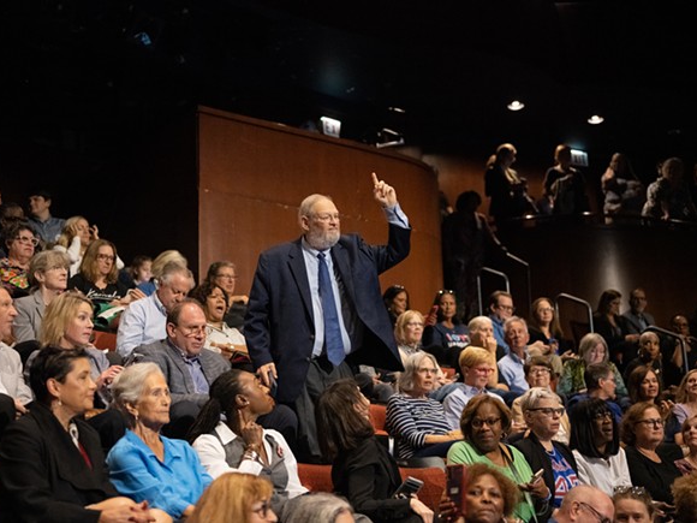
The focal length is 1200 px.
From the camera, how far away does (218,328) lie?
6.45 metres

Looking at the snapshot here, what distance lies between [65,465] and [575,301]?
8.99m

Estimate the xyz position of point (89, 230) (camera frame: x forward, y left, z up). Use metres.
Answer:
(8.40, 1.81, 0.22)

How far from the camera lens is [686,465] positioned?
19.3ft

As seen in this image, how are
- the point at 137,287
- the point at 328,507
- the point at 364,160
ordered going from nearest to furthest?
the point at 328,507
the point at 137,287
the point at 364,160

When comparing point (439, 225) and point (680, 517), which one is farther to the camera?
point (439, 225)

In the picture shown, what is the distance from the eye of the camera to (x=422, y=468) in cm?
484

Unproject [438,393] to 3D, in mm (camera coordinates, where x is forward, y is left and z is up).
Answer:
(6048, -449, -663)

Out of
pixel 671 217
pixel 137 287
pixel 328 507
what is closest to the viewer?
pixel 328 507

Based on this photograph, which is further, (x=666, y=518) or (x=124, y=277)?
(x=124, y=277)

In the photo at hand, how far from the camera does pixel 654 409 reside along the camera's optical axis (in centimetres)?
589

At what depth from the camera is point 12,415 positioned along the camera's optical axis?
13.2ft

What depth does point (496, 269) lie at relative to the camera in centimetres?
1221

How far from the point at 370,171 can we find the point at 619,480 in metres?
4.91

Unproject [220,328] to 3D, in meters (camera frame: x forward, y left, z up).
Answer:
(6.47, 0.69, -0.36)

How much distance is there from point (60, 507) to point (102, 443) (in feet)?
2.43

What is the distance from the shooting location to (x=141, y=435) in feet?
12.8

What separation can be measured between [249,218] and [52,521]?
5.79 m

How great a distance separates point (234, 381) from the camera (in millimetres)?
4414

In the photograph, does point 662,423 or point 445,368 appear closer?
point 662,423

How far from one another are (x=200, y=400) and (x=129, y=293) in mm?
2263

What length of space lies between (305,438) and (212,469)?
0.81 m

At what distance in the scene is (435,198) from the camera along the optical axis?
10908 mm
